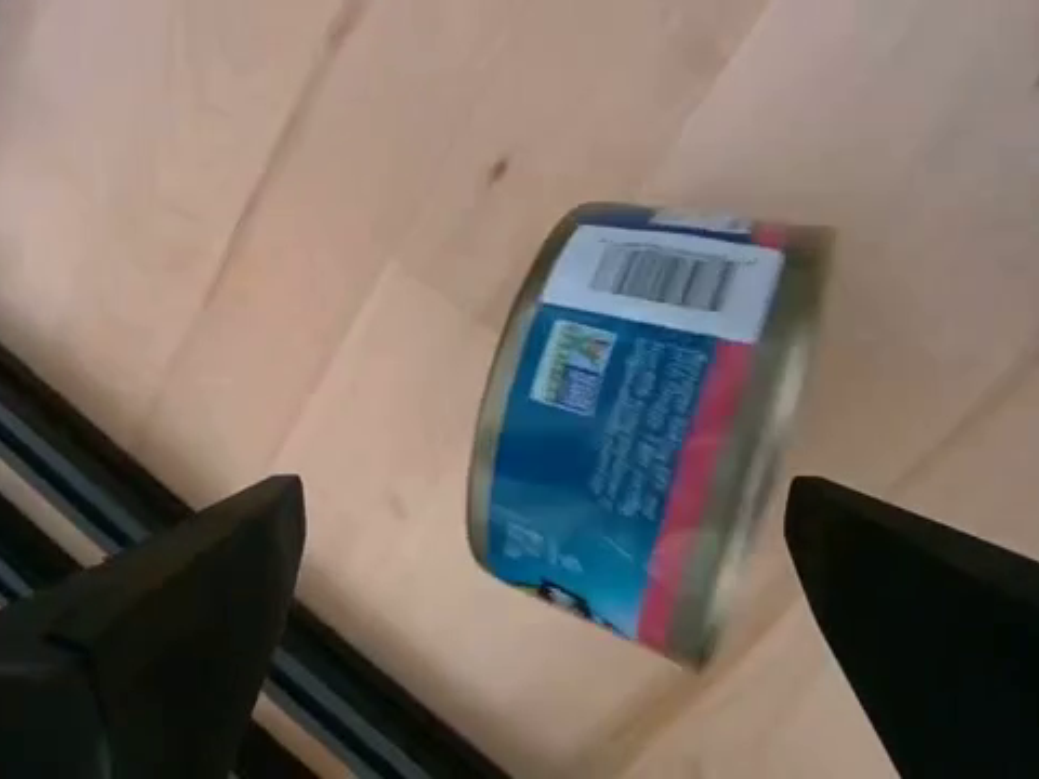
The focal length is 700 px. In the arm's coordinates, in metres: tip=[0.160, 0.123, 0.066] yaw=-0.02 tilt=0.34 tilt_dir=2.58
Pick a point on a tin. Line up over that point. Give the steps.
Tin: pixel (659, 332)
Spot straight below the gripper: (544, 518)
Offset right in the image ~ 0.016 m
Offset up in the image ~ 0.029 m
Image right, in the arm's axes = (cos(yaw), sin(yaw)) = (cos(-0.02), sin(-0.02)) = (1.000, -0.020)
Image up, in the arm's axes = (-sin(yaw), cos(yaw)) = (0.020, 1.000)
Move = offset right * image right + offset up * image up = 0.016 * (1.000, -0.020) + 0.029 * (0.020, 1.000) = (0.017, 0.029) m
Target = tip + move = (0.160, 0.123) + (0.017, 0.029) = (0.177, 0.152) m
Length of the move = sqrt(0.017**2 + 0.029**2) = 0.034 m
Lined up to begin with (within 0.02 m)? 0.034 >= 0.02, so no
